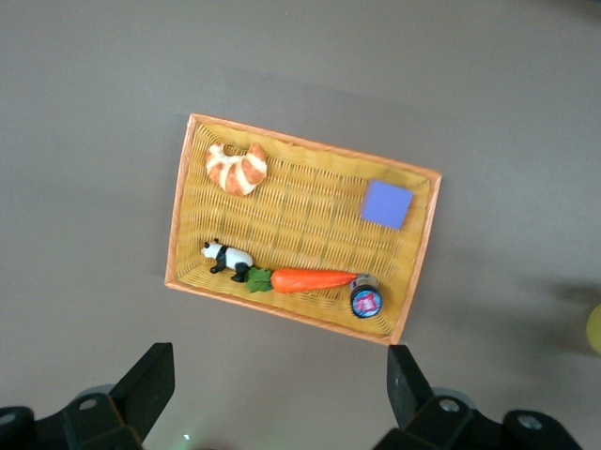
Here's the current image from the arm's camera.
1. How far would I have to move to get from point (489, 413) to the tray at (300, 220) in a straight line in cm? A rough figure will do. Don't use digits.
Forty-nine centimetres.
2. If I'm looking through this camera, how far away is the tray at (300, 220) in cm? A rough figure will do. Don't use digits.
Sixty-two centimetres.
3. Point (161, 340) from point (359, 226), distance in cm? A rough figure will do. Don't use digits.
Forty-two centimetres.
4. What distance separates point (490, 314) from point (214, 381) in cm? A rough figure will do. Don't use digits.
Fifty-one centimetres.
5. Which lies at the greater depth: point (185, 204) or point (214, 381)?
Point (214, 381).
